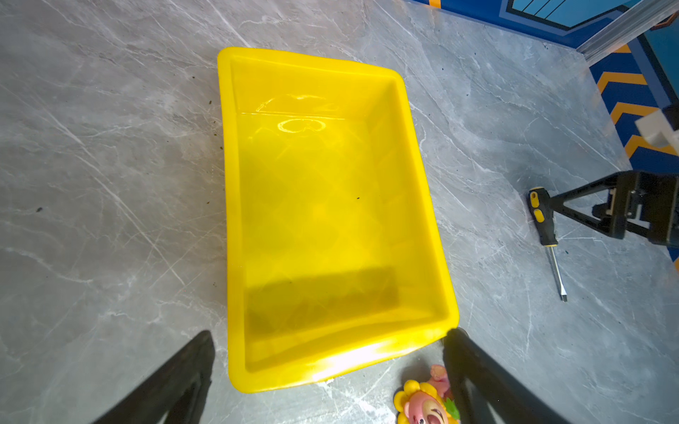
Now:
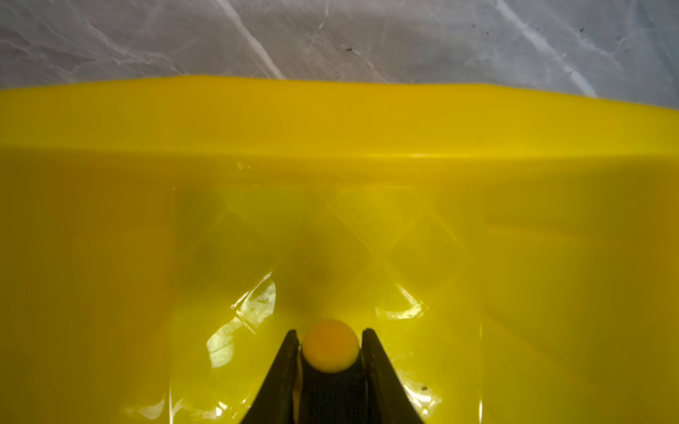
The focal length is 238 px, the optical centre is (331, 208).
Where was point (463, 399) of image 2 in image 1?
[375, 202]
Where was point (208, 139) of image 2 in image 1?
[291, 62]
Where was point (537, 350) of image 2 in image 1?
[387, 152]
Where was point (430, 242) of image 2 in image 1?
[350, 140]
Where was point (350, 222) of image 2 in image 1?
[317, 131]
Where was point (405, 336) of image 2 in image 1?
[347, 177]
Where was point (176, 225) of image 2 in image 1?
[240, 129]
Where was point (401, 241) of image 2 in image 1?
[339, 139]
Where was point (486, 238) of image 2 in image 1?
[371, 136]
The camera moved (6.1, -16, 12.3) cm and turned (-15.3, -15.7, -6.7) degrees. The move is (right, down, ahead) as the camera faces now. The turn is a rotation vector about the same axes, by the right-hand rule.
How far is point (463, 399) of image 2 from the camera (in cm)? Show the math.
Match in image 1: (375, 202)
Lens distortion: small, but non-square pixels can throw off triangulation
Estimated depth ≈ 12.4 cm
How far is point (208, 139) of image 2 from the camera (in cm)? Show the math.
Match in image 1: (291, 62)
Lens distortion: small, but non-square pixels can throw off triangulation
Estimated depth ≈ 5.0 cm
